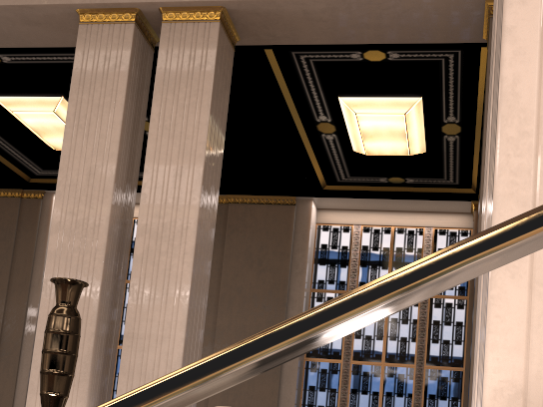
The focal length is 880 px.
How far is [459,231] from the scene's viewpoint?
16.6 m

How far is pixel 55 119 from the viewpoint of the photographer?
1408 cm

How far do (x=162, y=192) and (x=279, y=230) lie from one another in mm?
6862

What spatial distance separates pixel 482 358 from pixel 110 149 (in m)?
8.08

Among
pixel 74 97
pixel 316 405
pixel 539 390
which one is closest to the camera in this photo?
pixel 539 390

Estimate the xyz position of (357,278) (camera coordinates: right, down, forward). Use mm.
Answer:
(1645, 1436, 16717)

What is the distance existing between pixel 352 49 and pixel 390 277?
387 inches

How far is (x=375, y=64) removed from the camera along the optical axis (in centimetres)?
1177

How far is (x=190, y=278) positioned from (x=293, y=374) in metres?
6.78

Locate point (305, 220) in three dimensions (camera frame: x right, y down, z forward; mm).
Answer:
(649, 340, 16687)

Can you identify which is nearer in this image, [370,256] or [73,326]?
[73,326]

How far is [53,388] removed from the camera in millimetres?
7988

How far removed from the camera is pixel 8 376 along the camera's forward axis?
16.8 metres

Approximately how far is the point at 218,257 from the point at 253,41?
6382mm

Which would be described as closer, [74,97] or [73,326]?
[73,326]

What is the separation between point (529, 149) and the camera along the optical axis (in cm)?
258

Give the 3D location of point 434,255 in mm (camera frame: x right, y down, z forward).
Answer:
(345, 111, 1860)

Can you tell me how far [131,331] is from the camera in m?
9.48

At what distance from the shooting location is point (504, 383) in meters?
2.38

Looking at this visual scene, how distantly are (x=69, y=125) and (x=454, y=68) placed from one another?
4927mm

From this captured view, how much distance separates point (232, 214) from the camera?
16935mm

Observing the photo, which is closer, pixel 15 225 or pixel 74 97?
pixel 74 97

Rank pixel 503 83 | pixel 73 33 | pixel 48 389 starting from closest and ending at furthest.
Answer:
pixel 503 83 → pixel 48 389 → pixel 73 33
